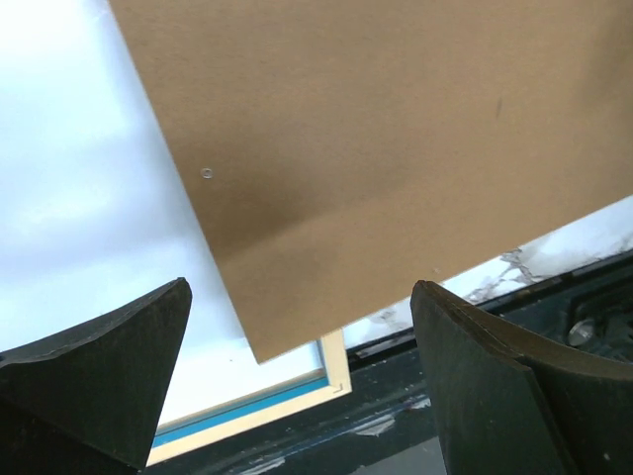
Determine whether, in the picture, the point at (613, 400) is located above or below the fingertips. below
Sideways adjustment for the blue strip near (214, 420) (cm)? left: 6.1
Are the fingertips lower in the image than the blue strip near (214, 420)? no
